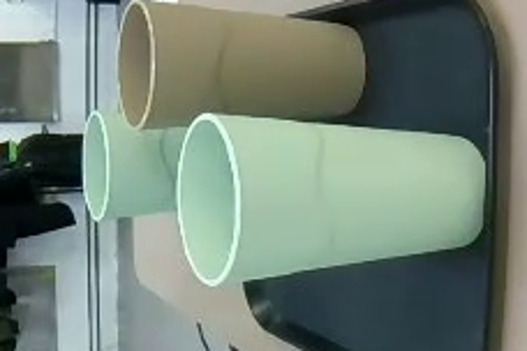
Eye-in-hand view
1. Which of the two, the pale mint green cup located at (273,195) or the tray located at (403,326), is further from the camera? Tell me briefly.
That's the tray.
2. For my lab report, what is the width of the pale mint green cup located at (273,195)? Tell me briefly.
0.072 m, roughly.
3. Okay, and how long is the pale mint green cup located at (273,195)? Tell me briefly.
I'd say 0.170 m.
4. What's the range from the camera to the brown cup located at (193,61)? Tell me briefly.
0.508 m or so.
